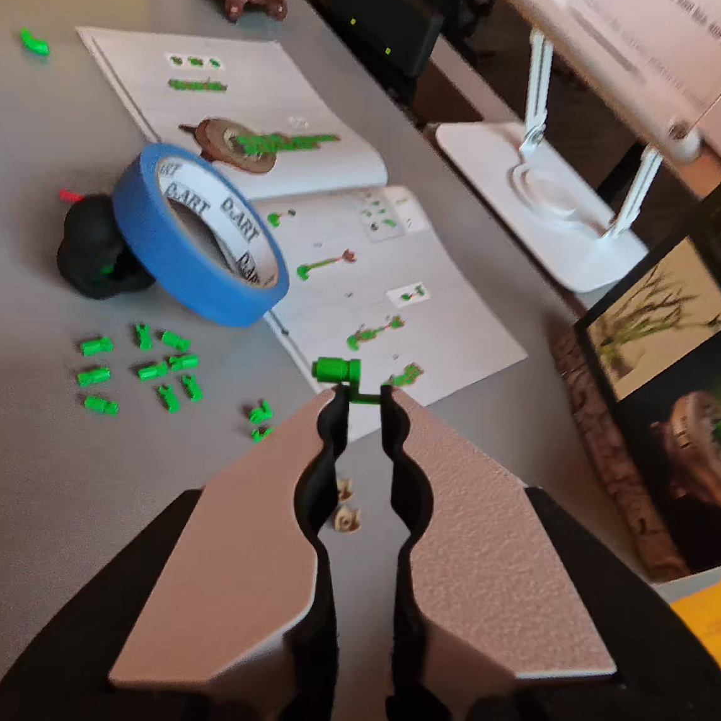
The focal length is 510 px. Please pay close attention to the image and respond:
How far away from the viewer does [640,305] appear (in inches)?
13.30

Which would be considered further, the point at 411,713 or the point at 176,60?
the point at 176,60

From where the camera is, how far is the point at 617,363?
345 millimetres

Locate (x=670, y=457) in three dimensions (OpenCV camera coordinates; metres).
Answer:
(0.190, 0.061, 0.299)

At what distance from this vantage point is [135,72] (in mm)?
425

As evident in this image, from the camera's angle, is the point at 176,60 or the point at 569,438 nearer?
the point at 569,438

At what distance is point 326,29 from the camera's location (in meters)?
0.59

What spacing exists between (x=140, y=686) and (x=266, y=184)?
0.37 m

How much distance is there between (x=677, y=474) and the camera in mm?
294

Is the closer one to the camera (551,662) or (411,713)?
(551,662)

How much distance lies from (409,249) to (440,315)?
6.3cm

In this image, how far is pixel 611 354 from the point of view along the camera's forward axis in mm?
351

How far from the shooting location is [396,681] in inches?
8.51

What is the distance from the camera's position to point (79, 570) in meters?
0.20

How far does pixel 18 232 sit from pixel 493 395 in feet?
0.99

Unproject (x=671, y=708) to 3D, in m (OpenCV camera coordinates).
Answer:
(0.037, 0.041, 0.054)

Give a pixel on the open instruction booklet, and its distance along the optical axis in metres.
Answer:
[396,314], 0.367 metres

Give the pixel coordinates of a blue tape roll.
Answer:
[196, 235]

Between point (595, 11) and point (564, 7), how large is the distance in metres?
0.02
